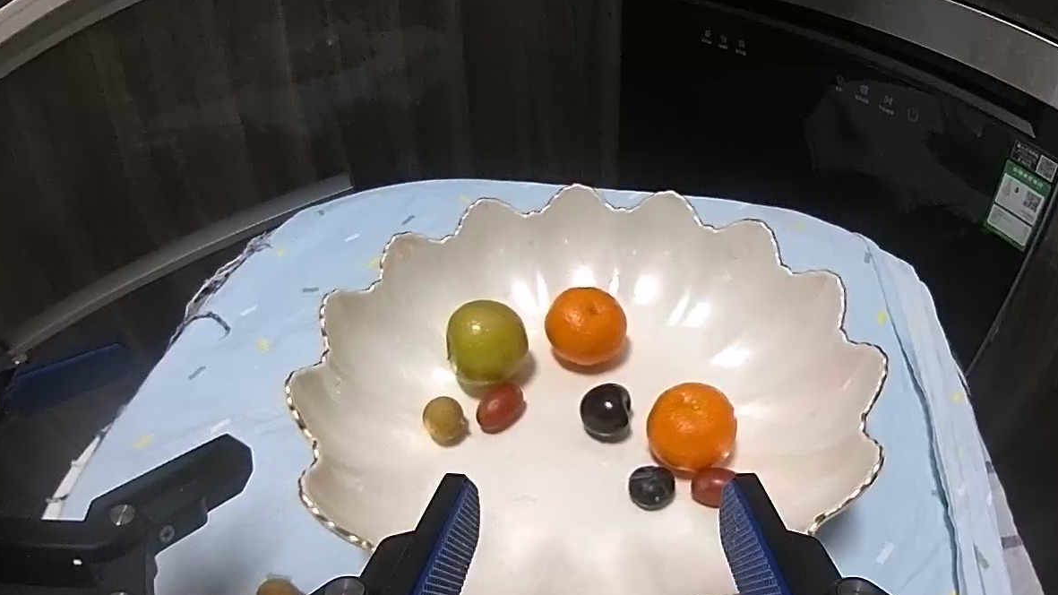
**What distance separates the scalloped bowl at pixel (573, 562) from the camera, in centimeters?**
approximately 23.0 centimeters

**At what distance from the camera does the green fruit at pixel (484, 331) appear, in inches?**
approximately 11.3 inches

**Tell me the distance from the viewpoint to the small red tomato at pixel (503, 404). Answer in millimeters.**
approximately 284 millimeters

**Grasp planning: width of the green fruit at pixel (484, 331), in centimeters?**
approximately 4.3 centimeters

